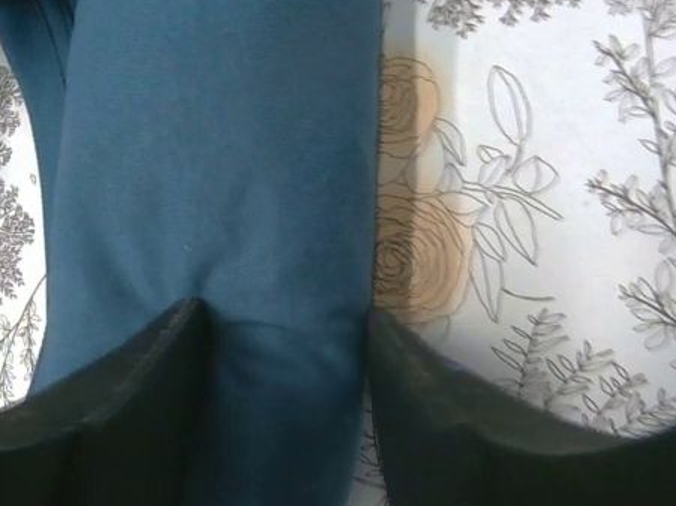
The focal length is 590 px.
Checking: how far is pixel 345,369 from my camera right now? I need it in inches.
5.4 inches
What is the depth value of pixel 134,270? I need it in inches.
5.6 inches
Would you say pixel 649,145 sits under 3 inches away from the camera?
No
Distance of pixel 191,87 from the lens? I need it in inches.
5.2 inches
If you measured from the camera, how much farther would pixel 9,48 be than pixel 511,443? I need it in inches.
5.1 inches
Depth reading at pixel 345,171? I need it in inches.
5.3 inches
